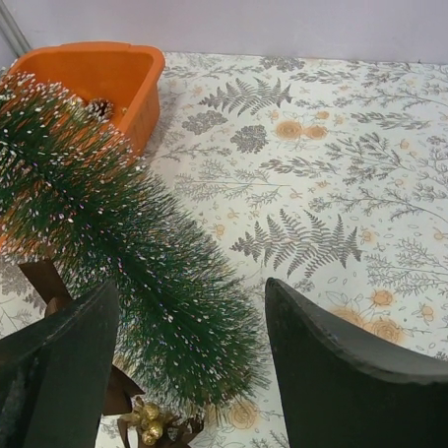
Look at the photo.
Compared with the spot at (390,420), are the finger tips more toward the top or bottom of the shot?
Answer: top
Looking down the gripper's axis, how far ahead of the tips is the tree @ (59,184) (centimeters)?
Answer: 6.3 centimeters
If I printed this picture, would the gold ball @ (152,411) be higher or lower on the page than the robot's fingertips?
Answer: lower
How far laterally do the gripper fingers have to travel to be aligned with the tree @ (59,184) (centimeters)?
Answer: left 6.5 centimeters
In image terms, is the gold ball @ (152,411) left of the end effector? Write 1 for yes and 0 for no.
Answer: 1
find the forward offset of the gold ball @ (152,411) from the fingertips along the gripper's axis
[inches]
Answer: 0.6 inches
